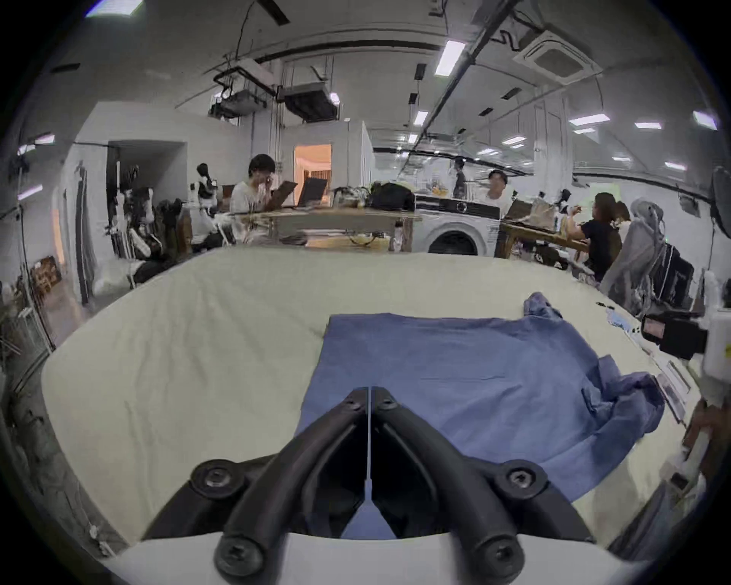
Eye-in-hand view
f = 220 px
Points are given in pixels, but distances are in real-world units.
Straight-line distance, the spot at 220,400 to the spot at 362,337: 23.9 cm.
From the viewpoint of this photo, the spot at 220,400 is 22.1 cm away.
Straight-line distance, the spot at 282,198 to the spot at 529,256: 459.6 cm.
